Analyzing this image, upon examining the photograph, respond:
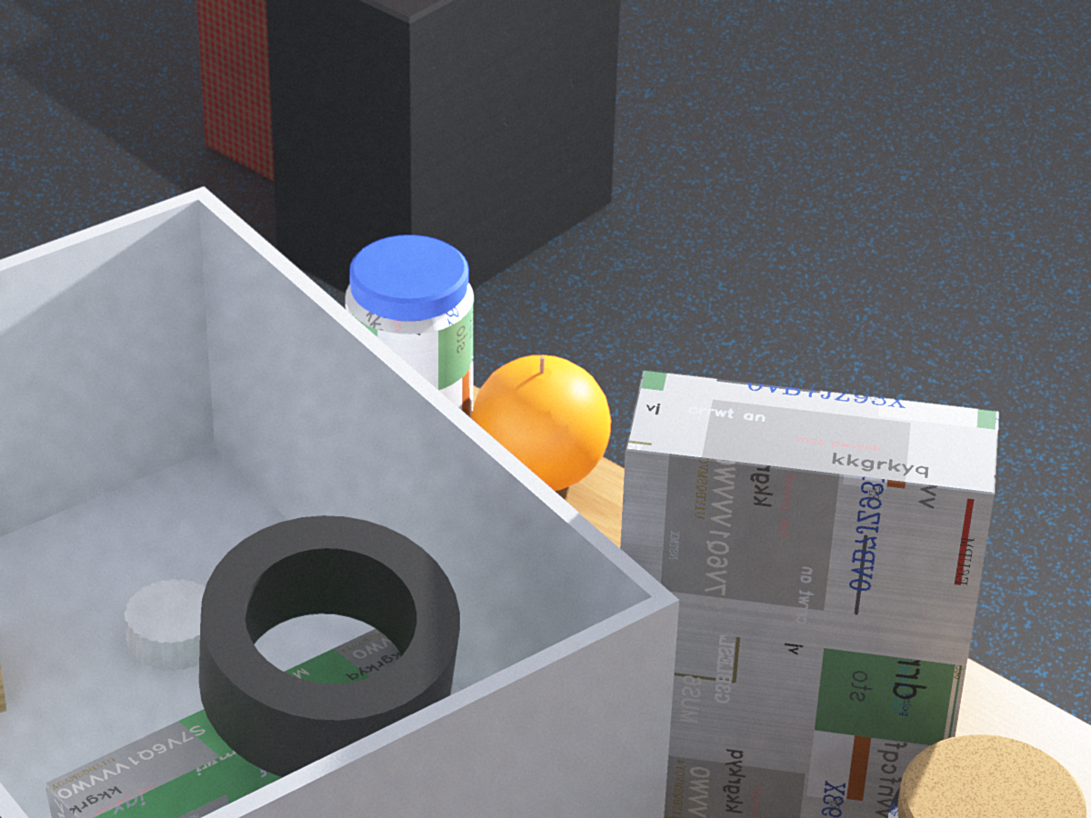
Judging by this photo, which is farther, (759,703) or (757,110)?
(757,110)

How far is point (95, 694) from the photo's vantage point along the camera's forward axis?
136.4 cm

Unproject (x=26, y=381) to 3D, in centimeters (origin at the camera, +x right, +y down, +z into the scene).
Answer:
(-27.1, -1.4, 141.4)

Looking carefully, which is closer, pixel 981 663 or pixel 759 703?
pixel 759 703

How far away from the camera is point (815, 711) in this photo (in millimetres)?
1253

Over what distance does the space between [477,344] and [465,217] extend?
5.15 inches

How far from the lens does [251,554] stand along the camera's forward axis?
121.4 cm

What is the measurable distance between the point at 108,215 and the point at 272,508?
1.535m

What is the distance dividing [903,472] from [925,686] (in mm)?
119

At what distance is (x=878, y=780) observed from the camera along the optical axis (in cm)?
127.3

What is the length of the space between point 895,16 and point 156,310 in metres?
2.053

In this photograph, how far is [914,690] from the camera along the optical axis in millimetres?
1235

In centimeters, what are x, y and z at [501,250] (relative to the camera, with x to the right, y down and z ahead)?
(-4.7, -16.8, 286.8)

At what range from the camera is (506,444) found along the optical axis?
4.806 ft

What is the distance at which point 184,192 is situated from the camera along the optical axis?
9.840ft

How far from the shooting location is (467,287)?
1465mm

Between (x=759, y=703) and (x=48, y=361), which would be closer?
(x=759, y=703)
